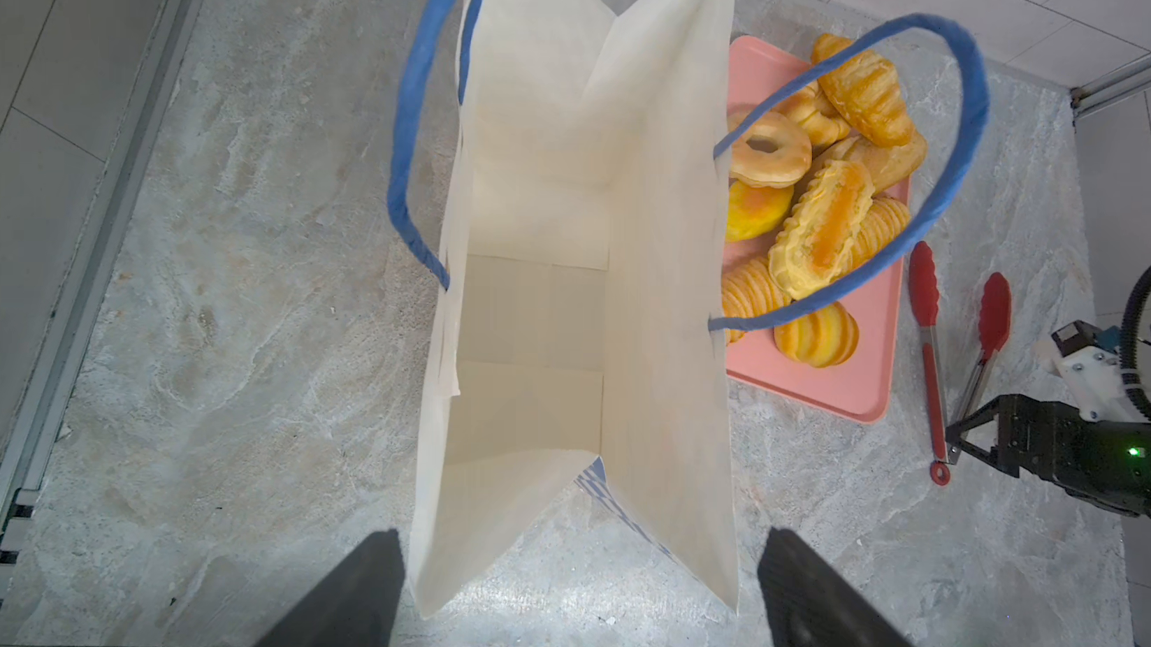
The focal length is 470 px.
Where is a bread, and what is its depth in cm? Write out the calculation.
Position in the image: (812, 250)
Opposite edges: (788, 293), (860, 163)
Apparent span = sqrt((860 - 788)**2 + (293 - 163)**2) = 149 px
Real span ~ 14.8 cm
Distance = focal length * real span / apparent span = 470 * 14.8 / 149 = 46.7 cm
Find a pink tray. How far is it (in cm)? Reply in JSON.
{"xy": [850, 390], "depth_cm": 50.9}
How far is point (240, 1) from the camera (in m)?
0.43
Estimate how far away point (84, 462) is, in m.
0.34
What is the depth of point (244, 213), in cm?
40.2
